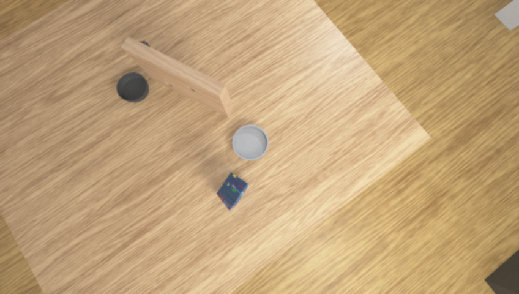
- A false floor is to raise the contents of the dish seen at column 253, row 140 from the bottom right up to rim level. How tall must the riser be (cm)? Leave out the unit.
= 1.0
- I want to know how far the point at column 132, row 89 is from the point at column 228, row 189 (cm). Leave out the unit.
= 28.7
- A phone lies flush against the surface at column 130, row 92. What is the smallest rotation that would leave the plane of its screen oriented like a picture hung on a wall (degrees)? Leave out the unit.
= 90
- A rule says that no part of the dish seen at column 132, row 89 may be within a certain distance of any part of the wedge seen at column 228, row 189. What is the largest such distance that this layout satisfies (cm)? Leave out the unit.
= 22.6
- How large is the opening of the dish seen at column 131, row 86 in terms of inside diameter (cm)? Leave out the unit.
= 5.7
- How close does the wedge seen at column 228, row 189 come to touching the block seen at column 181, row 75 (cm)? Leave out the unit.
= 10.9
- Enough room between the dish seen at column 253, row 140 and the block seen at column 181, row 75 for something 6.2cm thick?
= No.
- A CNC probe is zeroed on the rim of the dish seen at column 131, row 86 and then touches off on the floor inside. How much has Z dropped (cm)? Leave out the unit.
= 1.6
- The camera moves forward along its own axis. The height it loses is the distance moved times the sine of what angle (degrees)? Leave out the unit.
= 80
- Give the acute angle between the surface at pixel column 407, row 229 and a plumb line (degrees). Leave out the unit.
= 90
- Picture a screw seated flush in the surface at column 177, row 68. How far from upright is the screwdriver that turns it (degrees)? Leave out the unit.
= 0
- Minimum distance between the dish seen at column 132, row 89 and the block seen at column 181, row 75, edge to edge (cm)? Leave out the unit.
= 1.0
